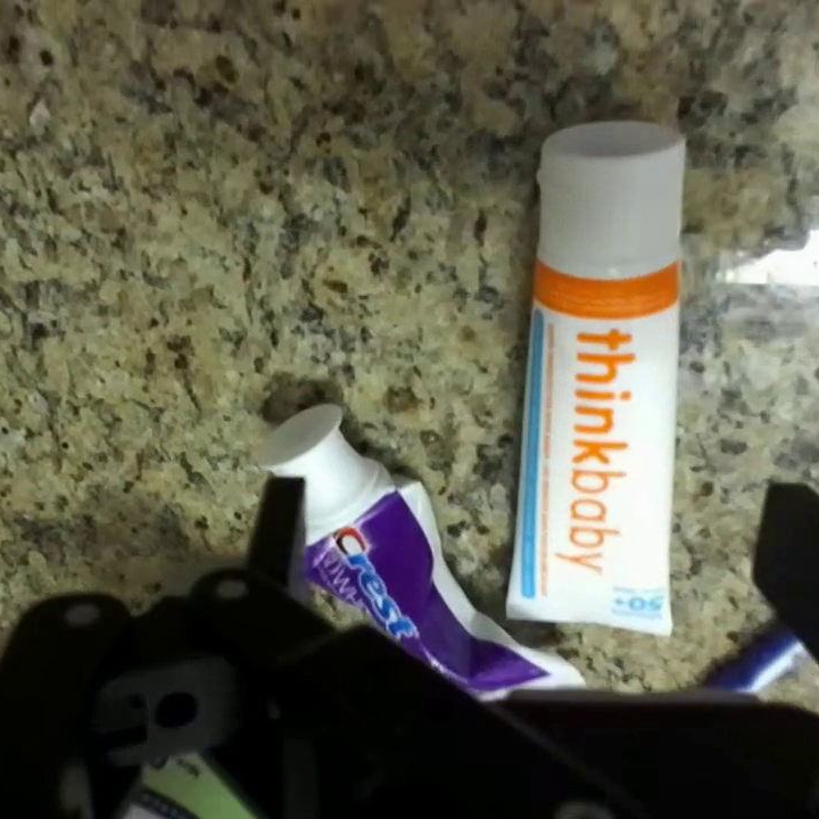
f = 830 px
In reality, the white thinkbaby tube at (602, 455) is 1.6 in wide.
distance from the white thinkbaby tube at (602, 455) to the speckled worktop at (113, 250) is roughly 6.7 in
Seen from the camera, of the white thinkbaby tube at (602, 455) and the speckled worktop the further one is the speckled worktop.
From the viewpoint of this photo, the crumpled purple-and-white Crest tube at (387, 570) is 10.3 in away.
